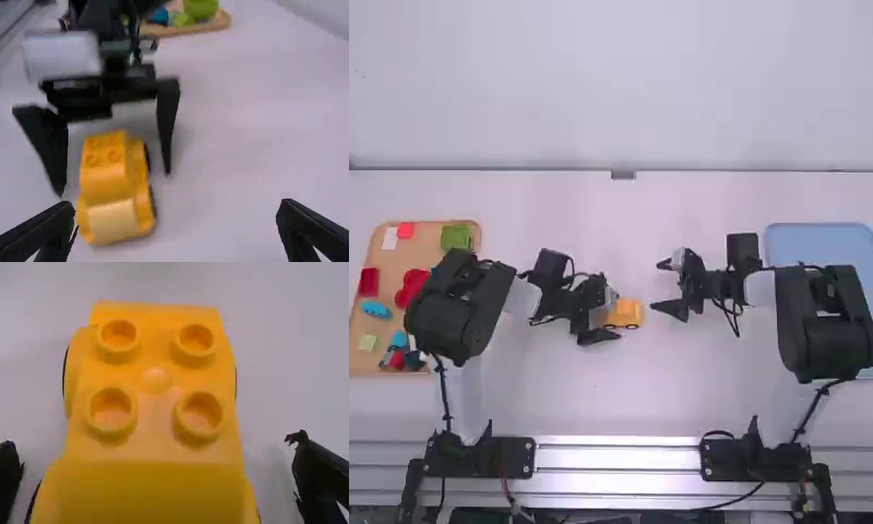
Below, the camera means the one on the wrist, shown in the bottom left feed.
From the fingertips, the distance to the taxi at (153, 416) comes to 35 mm.
